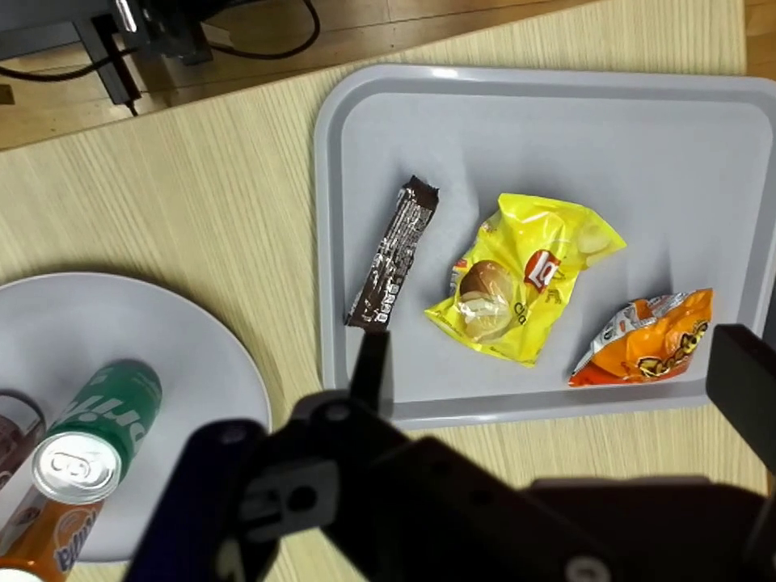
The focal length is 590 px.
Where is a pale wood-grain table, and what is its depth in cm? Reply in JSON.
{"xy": [185, 194], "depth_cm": 44.4}
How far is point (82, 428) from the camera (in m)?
0.38
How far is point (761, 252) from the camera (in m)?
0.55
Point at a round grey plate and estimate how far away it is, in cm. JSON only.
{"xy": [197, 379], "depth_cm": 48.7}
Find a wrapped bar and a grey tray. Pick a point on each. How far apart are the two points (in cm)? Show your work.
Wrapped bar: pixel (394, 255), depth ≈ 45.8 cm
Grey tray: pixel (605, 145), depth ≈ 49.1 cm
Difference across the image ≈ 19.6 cm
Depth difference = 49.1 - 45.8 = 3.3 cm
Straight-line distance = √(difference across the image² + depth difference²) = √(19.6² + 3.3²) = 19.9 cm
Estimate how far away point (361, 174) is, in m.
0.46
